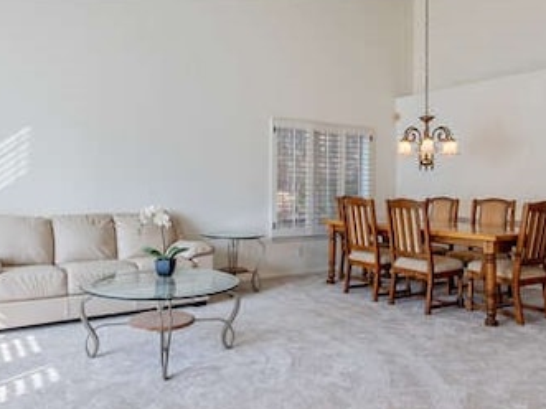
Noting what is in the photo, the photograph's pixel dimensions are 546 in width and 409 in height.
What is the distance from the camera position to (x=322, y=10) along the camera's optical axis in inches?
252

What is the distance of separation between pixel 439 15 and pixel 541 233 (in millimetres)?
3804

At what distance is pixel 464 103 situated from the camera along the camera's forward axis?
652 cm

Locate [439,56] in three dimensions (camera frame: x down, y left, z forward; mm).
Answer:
(-2060, -2292, 7067)

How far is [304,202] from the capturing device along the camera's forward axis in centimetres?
646

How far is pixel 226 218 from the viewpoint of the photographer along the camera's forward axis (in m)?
5.89

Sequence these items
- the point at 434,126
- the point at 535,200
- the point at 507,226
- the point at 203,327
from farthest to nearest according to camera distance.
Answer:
the point at 434,126, the point at 535,200, the point at 507,226, the point at 203,327

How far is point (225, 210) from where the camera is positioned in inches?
231

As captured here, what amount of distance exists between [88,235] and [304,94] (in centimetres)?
316

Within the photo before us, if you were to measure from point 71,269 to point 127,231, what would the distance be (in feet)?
2.77

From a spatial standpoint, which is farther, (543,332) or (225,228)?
(225,228)

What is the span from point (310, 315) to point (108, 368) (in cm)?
190

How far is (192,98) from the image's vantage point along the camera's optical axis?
5.59 m

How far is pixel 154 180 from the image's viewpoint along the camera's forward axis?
5.41 m

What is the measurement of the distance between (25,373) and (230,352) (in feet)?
4.27

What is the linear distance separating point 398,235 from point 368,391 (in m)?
2.21

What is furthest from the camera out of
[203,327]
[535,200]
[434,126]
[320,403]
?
[434,126]

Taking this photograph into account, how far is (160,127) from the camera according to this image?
5.42 metres

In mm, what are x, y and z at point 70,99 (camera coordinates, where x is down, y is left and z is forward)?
(-1055, 2041, 4929)

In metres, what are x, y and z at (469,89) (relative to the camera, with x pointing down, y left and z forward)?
(-1.46, -2.45, 6.46)

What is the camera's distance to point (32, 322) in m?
4.02

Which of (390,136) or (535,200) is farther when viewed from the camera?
(390,136)

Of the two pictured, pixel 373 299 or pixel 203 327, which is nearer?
pixel 203 327
